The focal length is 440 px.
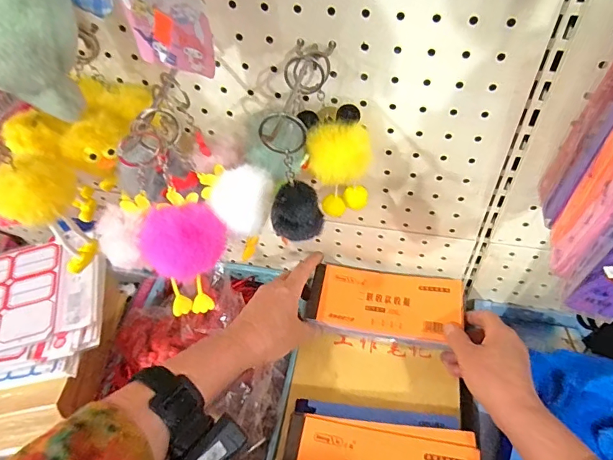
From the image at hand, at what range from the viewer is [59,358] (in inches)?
17.65

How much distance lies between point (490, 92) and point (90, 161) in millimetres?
323

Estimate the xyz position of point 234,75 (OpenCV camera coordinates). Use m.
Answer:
(-0.060, -0.131, 0.376)

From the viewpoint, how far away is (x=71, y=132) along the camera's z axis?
1.204 ft

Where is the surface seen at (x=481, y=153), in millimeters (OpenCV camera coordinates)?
(154, -67, 375)

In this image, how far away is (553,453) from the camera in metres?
0.326

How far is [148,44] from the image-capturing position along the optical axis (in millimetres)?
302

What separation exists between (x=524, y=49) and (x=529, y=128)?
0.247 ft

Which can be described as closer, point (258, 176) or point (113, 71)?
point (258, 176)

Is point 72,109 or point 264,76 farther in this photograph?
point 264,76

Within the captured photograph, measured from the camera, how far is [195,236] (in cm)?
31.1

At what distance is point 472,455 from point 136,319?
15.68 inches

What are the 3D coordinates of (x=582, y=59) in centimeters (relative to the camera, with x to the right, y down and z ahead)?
(19.3, -11.9, 29.4)

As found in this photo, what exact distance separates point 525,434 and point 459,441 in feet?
0.212

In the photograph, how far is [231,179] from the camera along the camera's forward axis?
33.8 centimetres

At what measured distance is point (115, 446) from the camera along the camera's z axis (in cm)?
32.3

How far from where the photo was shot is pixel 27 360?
443 millimetres

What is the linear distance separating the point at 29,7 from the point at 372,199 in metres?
0.327

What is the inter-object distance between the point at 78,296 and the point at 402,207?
34.7 cm

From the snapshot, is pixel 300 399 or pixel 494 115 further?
pixel 300 399

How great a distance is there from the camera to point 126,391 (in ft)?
1.192

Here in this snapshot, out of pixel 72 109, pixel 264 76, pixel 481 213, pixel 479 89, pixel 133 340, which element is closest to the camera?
pixel 72 109

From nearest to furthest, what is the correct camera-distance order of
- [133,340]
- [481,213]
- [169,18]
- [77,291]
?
[169,18], [481,213], [77,291], [133,340]
